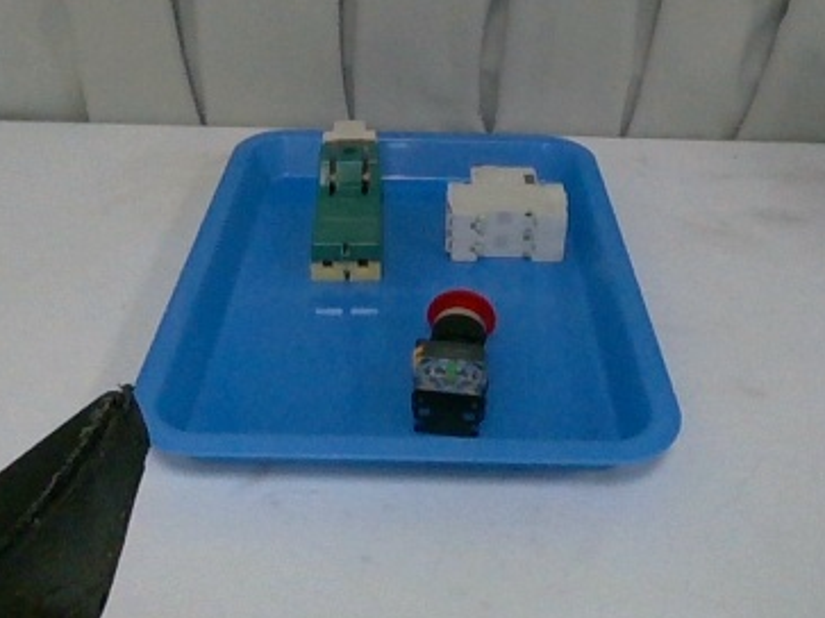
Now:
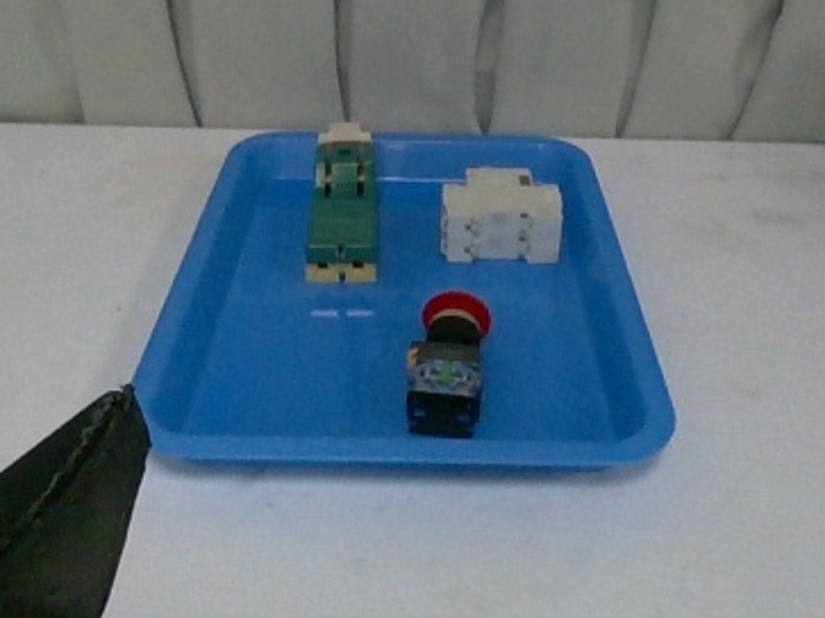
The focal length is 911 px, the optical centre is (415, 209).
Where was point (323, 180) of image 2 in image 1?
[328, 178]
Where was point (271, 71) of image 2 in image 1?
[275, 70]
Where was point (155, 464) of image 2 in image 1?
[158, 463]
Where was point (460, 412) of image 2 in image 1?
[465, 410]
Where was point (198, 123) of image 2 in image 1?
[203, 121]
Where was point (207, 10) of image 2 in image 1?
[212, 8]
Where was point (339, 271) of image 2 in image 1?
[344, 269]
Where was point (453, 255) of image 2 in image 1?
[457, 254]
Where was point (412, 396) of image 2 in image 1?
[417, 394]
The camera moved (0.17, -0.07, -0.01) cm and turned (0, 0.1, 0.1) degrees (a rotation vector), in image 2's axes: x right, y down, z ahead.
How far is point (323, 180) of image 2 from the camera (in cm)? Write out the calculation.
Same point in image 1: (328, 178)
Lens distortion: small
With the camera's turn undone = (328, 178) rotated by (0, -0.1, -0.1) degrees = (326, 178)
Shift in x = 326 - 323 = 3 px, too small to triangulate
Estimated depth ≈ 60.8 cm
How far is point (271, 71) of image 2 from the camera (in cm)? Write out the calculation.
Same point in image 1: (275, 70)
Lens distortion: small
With the camera's turn undone = (275, 70) rotated by (0, -0.1, -0.1) degrees = (273, 70)
Shift in x = 273 - 271 = 2 px, too small to triangulate
Estimated depth ≈ 71.7 cm
